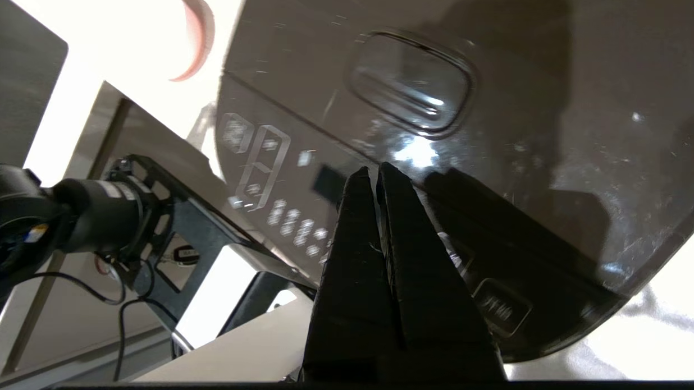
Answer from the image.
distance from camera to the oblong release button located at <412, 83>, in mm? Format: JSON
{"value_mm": 170}

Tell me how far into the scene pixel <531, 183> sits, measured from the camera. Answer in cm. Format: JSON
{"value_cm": 15.1}

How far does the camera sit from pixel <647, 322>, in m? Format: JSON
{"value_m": 0.274}

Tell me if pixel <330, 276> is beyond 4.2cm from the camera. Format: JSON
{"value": true}

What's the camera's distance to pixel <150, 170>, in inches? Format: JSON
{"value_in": 18.7}

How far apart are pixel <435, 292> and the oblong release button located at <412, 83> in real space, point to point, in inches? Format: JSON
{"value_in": 4.7}

